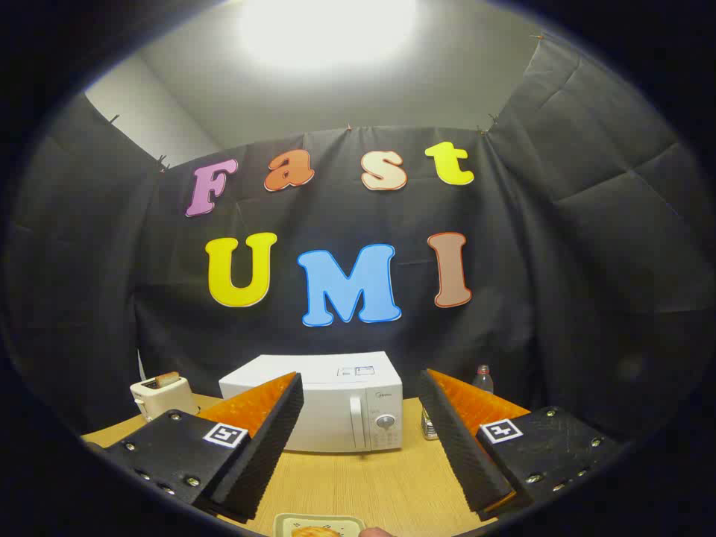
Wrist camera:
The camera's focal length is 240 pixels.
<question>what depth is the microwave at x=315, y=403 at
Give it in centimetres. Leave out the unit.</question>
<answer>41.0</answer>
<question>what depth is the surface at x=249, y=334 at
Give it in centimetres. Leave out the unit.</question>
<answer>80.3</answer>
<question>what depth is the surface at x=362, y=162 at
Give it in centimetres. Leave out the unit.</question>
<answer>91.7</answer>
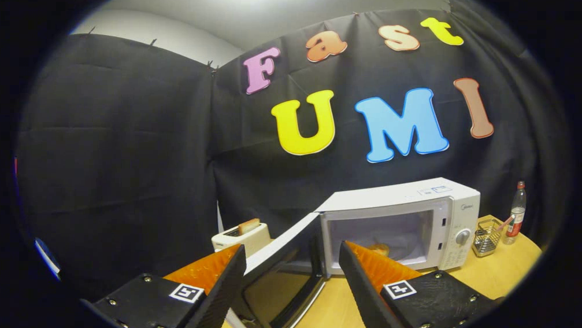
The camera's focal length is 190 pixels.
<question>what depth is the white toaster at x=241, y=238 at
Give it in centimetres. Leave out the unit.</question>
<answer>52.3</answer>
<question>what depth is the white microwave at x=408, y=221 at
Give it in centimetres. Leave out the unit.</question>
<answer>50.9</answer>
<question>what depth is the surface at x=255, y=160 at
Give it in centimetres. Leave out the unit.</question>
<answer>94.0</answer>
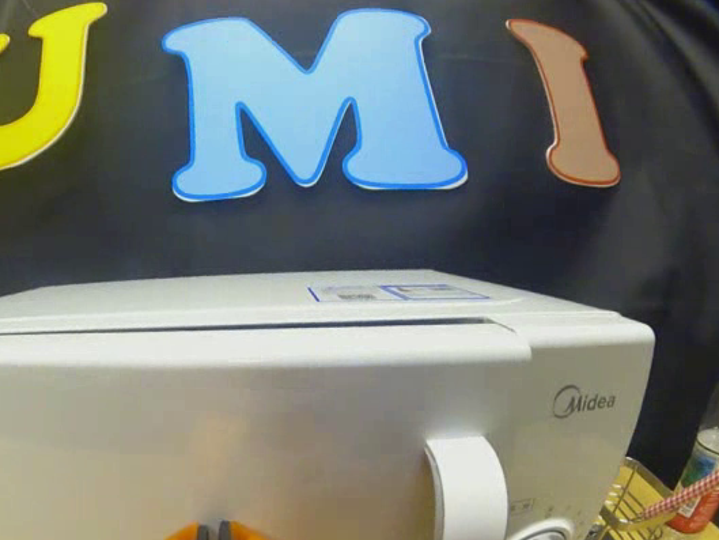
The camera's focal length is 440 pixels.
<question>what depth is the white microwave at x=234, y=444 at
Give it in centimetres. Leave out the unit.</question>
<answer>11.5</answer>
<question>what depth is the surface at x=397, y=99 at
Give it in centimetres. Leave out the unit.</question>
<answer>51.1</answer>
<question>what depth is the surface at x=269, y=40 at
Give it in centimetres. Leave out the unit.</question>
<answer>49.6</answer>
